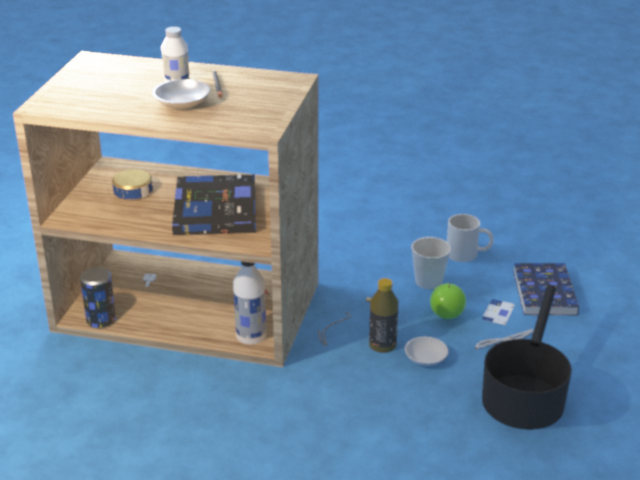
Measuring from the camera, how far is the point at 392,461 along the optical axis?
2.020 m

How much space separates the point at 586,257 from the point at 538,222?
18.6 cm

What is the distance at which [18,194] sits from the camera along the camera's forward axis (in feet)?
9.425

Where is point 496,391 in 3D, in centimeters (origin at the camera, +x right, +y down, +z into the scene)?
(34.2, 29.3, 208.2)

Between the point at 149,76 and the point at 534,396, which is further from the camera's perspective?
the point at 149,76

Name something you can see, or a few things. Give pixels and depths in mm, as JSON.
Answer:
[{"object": "bottle", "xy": [383, 318], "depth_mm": 2248}, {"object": "can", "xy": [98, 297], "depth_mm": 2294}]

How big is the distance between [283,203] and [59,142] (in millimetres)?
522

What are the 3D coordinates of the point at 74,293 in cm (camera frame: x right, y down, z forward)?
(-55.3, 12.0, 242.0)

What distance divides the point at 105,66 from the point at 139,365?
2.085ft

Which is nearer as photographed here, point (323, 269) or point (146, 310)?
point (146, 310)

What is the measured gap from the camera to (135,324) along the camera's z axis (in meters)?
2.353

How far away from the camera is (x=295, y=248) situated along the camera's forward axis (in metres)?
2.233

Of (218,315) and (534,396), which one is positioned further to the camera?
(218,315)

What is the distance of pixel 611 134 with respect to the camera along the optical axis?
124.95 inches

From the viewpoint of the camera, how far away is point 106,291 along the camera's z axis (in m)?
2.297

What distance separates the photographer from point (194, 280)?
2.497 m

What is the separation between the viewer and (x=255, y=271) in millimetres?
2223

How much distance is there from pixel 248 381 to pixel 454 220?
70.3 cm
